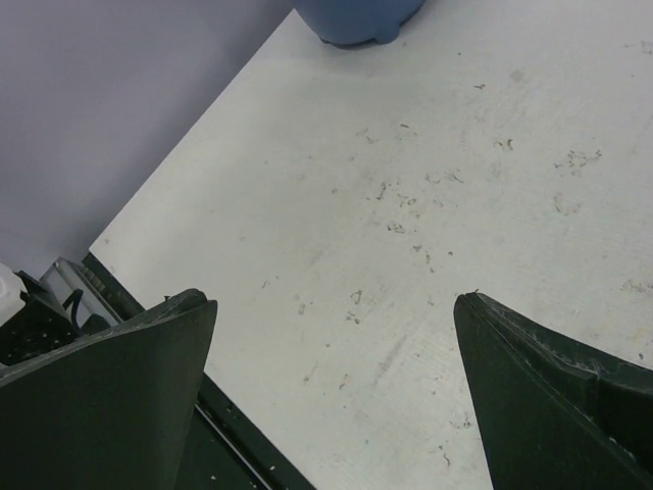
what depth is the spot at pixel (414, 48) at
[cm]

57.1 cm

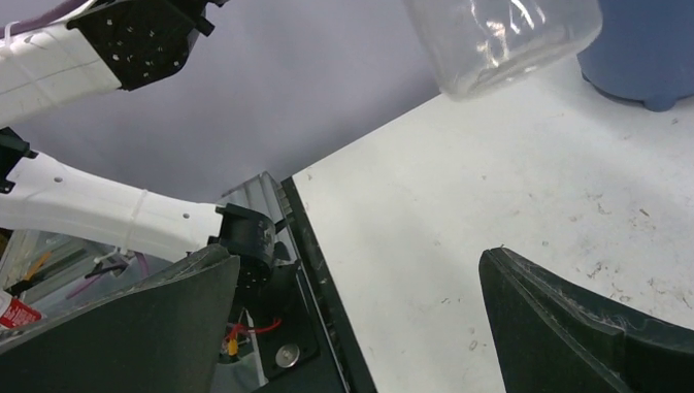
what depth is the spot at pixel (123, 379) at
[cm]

8.2 cm

